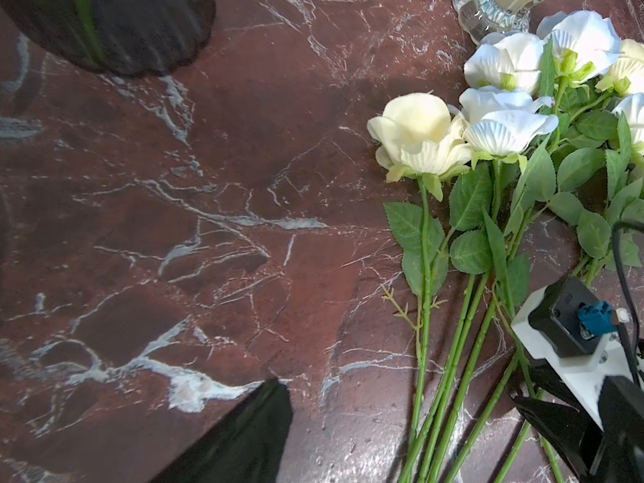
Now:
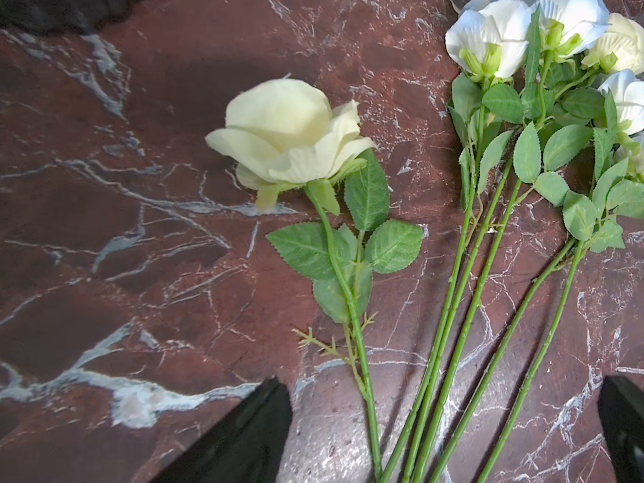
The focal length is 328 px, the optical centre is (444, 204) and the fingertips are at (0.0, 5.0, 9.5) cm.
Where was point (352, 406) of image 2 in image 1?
[372, 407]
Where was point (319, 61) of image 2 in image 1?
[350, 92]
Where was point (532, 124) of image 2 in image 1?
[545, 146]
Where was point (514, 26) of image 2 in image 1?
[527, 57]
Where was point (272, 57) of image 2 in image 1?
[310, 89]
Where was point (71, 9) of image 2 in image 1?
[153, 56]
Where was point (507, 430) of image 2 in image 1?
[519, 441]
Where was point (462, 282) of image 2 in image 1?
[477, 295]
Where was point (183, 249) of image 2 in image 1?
[231, 257]
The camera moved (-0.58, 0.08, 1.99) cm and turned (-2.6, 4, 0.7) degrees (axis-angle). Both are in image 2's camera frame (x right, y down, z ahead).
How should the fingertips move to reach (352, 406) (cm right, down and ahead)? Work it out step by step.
In image 1: (372, 407)
Lens distortion: small
With the camera's turn undone = (372, 407) rotated by (2.6, -4, -0.7) degrees = (352, 391)
Shift in y = 391 - 406 = -15 px
Pixels from centre = 391 - 204 = 187 px
Depth = (focal length × move down - pixels from centre × move ahead) / shift = (328 × 0.08 - 187 × 1.99) / (-15) = (26.24 - 372.13) / (-15) = -345.89 / (-15) = 23.1 cm
Right of the camera ≈ -6.5 cm
Down from the camera ≈ 13.3 cm
From the fingertips = (right, down, depth) - fingertips = (-6.5, 13.3, 23.1) - (0.0, 5.0, 9.5) = (-6.5, 8.3, 13.6) cm
Between the fingers? no
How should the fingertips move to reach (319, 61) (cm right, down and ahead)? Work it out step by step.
In image 1: (350, 92)
Lens distortion: small, but non-square pixels can throw off triangulation
Estimated depth ≈ 24.9 cm
Right of the camera ≈ -9.5 cm
Down from the camera ≈ -10.2 cm
From the fingertips = (right, down, depth) - fingertips = (-9.5, -10.2, 24.9) - (0.0, 5.0, 9.5) = (-9.5, -15.2, 15.4) cm
Between the fingers? no
